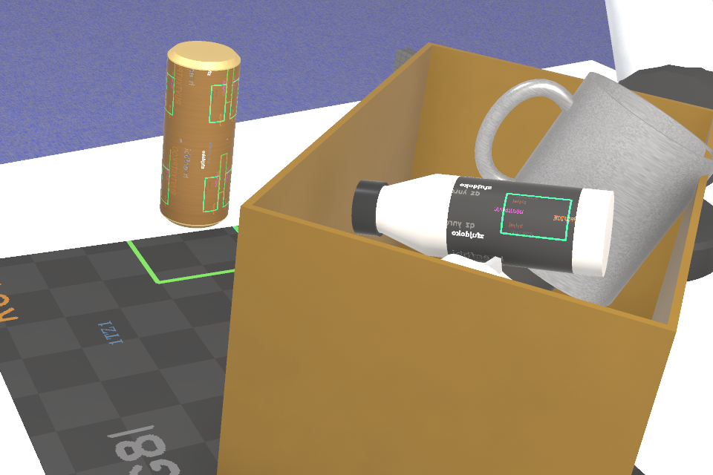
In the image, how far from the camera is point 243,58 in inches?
126.96

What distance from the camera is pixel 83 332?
0.696 meters

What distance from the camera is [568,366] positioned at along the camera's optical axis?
47.9cm

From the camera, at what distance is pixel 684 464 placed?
0.657 metres

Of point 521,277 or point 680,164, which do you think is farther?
point 521,277

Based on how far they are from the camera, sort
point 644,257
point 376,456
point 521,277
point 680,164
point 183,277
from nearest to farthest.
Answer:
1. point 376,456
2. point 680,164
3. point 644,257
4. point 521,277
5. point 183,277

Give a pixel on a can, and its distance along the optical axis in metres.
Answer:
(198, 133), 0.797 metres

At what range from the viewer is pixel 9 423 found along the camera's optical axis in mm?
611

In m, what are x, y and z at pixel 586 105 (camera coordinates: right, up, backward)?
(0.128, 0.074, -0.611)

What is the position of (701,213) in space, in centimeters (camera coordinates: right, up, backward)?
(28.3, 2.0, -89.8)

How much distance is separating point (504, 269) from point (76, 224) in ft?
1.069

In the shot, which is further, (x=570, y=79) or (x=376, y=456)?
(x=570, y=79)

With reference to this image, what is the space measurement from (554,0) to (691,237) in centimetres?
389.3

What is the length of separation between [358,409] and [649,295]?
32.3 centimetres

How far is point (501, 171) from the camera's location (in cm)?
77.4

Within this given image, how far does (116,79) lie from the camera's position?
2950mm

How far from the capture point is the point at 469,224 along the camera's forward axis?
56.1cm

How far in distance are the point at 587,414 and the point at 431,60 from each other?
34.3 cm
